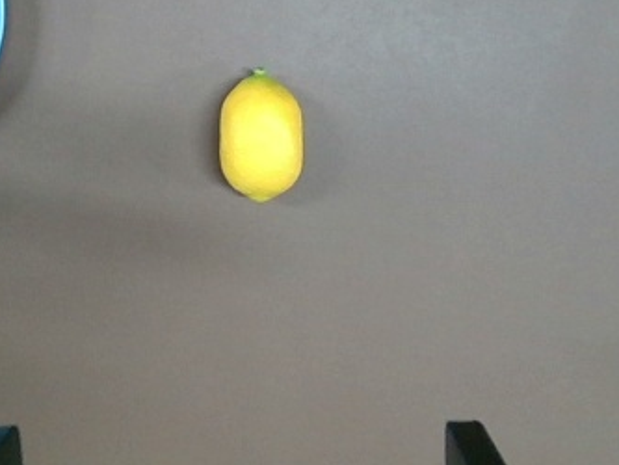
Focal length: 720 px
For the fingertips to be even with the lemon at (261, 110), the arm must advance 33.0 cm.
In the camera picture, the jaws need to travel toward the lemon at (261, 110) by going up.
